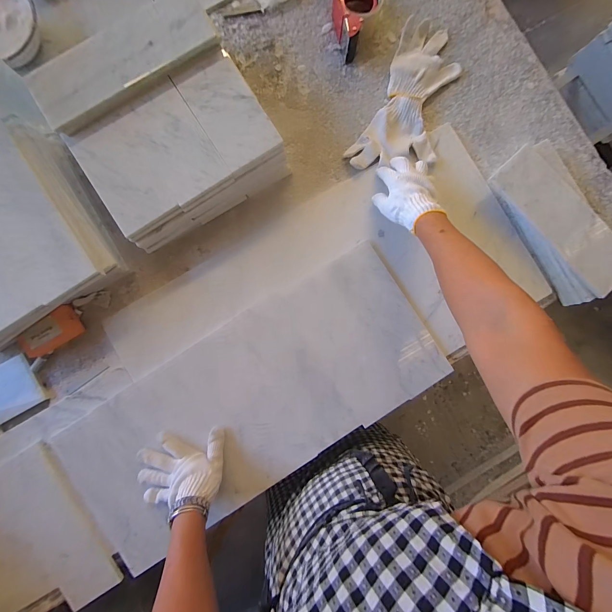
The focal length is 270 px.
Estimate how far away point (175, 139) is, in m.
0.433
